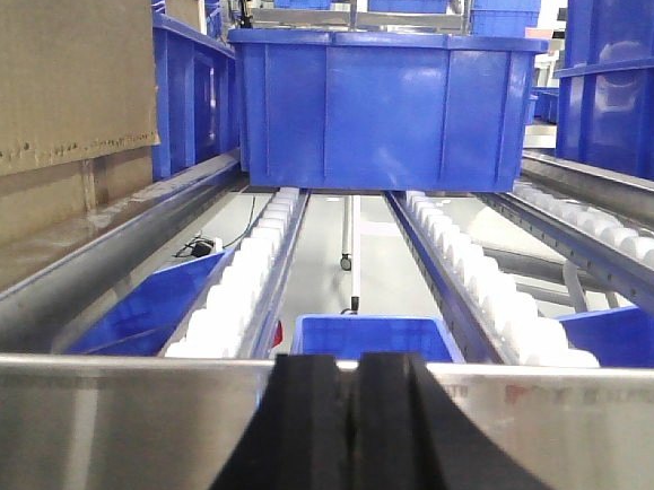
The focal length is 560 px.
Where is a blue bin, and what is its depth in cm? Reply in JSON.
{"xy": [387, 105], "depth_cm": 64.8}
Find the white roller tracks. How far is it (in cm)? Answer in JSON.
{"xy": [246, 285], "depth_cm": 33.6}
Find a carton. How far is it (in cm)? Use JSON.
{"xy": [60, 88], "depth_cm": 36.1}
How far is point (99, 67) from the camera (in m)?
0.409
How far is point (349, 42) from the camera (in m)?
0.608
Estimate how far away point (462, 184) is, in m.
0.653
